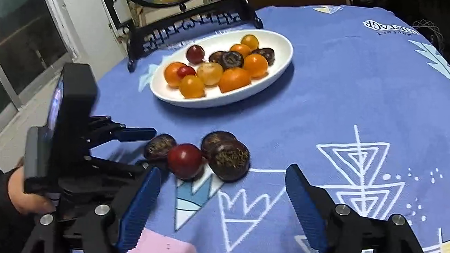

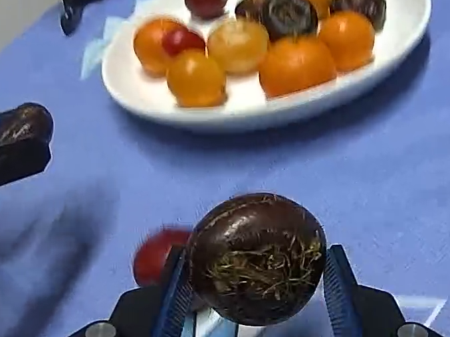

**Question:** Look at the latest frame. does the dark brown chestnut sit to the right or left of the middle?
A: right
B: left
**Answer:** A: right

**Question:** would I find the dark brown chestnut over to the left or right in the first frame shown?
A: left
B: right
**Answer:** A: left

